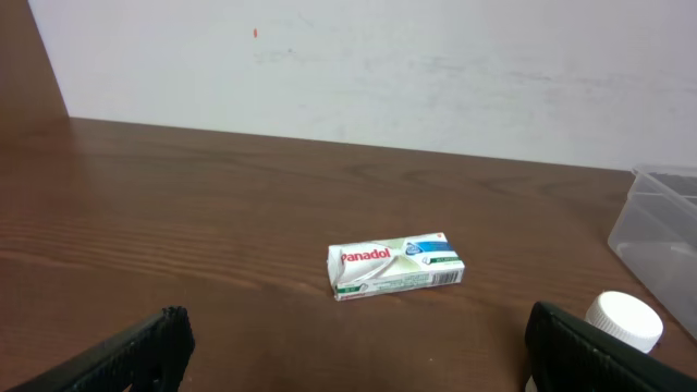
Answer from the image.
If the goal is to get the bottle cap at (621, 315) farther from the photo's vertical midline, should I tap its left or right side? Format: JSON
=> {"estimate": "left"}
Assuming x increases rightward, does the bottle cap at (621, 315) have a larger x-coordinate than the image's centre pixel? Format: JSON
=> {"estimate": "yes"}
